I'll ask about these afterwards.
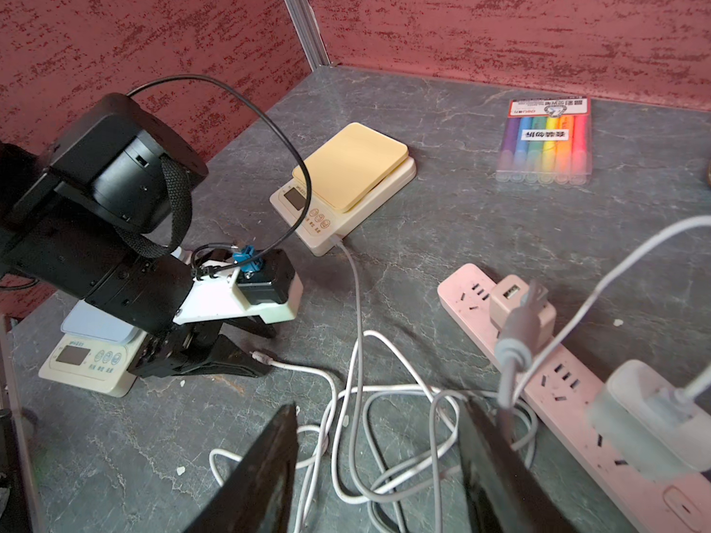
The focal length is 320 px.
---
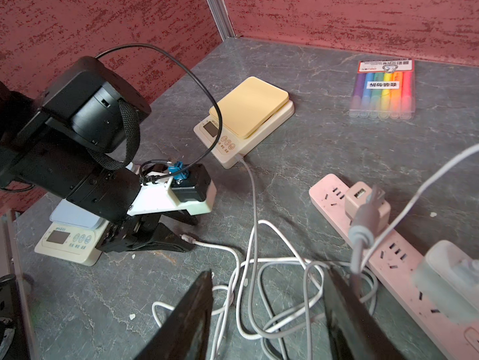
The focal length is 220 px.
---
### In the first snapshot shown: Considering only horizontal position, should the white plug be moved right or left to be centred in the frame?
left

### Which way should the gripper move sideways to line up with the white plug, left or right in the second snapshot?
right

